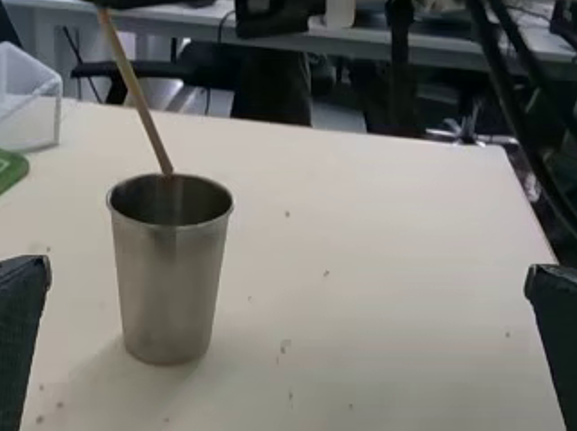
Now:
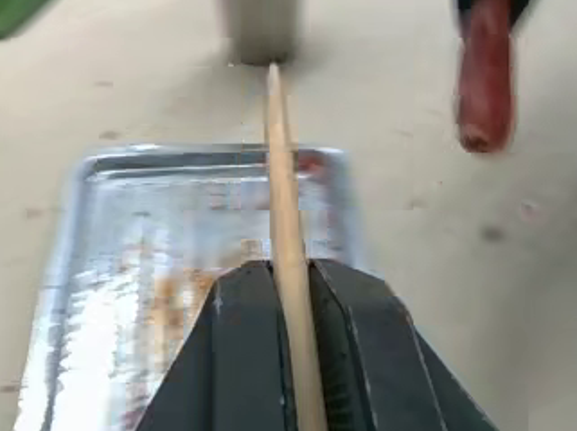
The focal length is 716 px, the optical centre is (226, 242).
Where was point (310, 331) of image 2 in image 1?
out of view
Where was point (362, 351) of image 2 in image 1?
on the gripper
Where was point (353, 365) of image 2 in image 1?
on the gripper
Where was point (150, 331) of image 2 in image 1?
out of view
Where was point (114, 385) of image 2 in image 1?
out of view
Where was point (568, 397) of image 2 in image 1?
out of view
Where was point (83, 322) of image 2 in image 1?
out of view
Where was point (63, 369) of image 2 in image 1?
out of view
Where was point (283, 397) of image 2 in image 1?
on the gripper
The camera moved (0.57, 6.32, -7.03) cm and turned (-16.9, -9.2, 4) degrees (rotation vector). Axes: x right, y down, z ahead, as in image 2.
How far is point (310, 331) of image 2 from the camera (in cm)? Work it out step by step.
Same point in image 1: out of view, so can't triangulate
Depth by eye: about 8.5 cm
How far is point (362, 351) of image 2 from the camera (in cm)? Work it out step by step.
Same point in image 1: it moves with the camera, so can't triangulate
Depth by eye: about 7.2 cm
